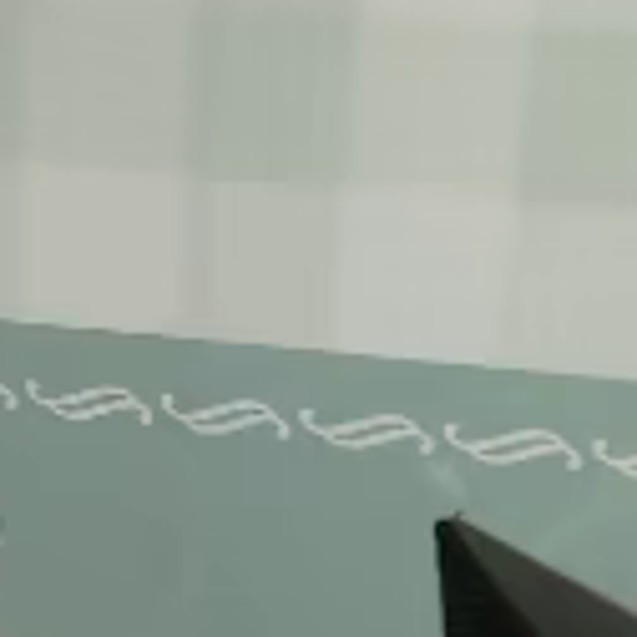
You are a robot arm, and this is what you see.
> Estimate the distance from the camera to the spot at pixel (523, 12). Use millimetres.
272
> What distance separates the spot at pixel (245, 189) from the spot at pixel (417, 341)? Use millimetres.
57
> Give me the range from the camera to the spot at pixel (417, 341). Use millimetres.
290
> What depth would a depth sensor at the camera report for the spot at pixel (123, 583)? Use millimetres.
306
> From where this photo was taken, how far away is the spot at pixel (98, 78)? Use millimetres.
283
